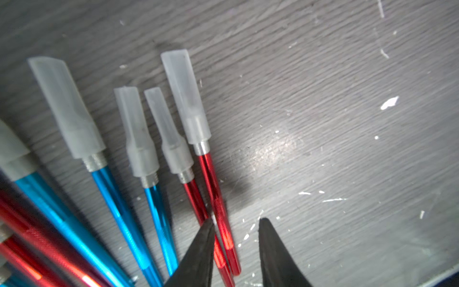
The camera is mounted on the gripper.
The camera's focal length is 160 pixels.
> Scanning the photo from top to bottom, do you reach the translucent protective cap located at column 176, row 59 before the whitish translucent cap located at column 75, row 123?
yes
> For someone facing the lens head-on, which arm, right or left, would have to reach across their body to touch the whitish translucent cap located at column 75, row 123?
left
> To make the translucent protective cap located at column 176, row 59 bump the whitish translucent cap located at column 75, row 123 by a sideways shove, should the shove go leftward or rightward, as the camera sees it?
leftward
